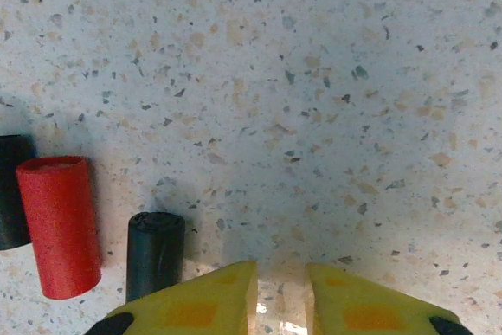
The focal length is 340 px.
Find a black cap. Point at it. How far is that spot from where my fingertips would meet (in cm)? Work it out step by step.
Where the fingertips would meet: at (279, 280), depth: about 9.3 cm
Black cap: at (154, 253), depth: about 8.8 cm
Ahead = object depth - fingertip depth = 8.8 - 9.3 = -0.5 cm
Right of the fingertips: about -3.3 cm
Down from the fingertips: about -0.9 cm
Total distance = sqrt(ahead^2 + right^2 + down^2) = sqrt((-0.5)^2 + (-3.3)^2 + (-0.9)^2) = 3.5 cm
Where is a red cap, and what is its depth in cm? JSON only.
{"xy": [59, 227], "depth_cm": 8.9}
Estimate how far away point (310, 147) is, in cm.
8.7
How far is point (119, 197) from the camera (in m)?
0.100
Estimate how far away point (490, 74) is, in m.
0.076
